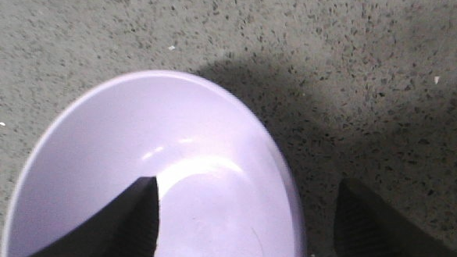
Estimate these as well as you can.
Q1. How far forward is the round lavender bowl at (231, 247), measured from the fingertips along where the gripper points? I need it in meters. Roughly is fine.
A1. Approximately 0.04m.

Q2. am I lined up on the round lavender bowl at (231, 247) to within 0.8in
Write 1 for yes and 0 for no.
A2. 0

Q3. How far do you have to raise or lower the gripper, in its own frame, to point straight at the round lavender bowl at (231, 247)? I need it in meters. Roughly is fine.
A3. 0.05m down.

